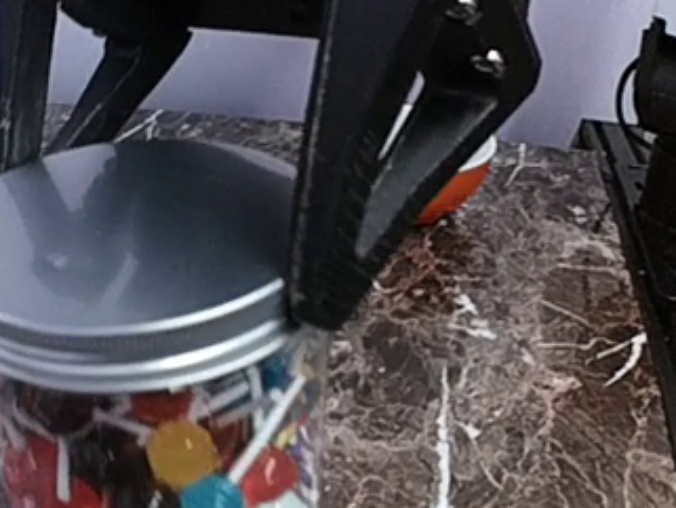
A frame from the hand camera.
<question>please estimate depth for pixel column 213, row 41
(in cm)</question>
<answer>70.3</answer>
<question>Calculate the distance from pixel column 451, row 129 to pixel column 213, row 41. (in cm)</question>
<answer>60.4</answer>
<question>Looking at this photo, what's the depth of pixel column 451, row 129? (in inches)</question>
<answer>5.8</answer>
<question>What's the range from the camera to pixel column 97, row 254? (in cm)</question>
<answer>13.3</answer>
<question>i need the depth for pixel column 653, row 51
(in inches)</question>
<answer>16.4</answer>
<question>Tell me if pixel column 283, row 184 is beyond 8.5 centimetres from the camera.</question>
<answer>yes</answer>
